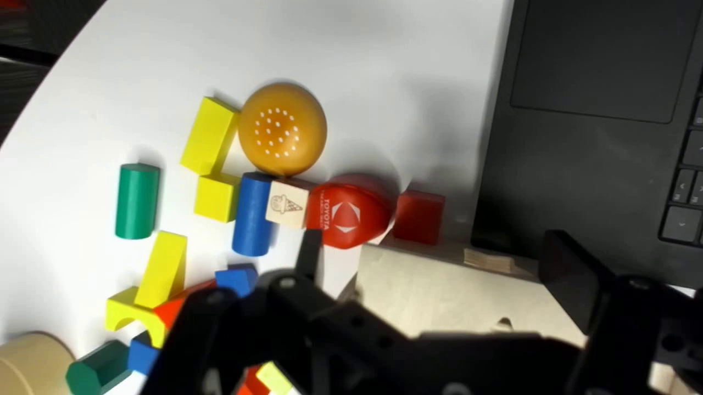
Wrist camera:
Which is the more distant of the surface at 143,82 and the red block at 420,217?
surface at 143,82
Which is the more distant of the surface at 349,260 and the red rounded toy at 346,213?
surface at 349,260
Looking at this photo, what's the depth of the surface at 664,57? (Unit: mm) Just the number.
229
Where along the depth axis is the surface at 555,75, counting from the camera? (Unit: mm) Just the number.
246
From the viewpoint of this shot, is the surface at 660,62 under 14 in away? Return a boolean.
True
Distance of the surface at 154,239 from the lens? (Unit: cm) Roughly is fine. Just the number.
36
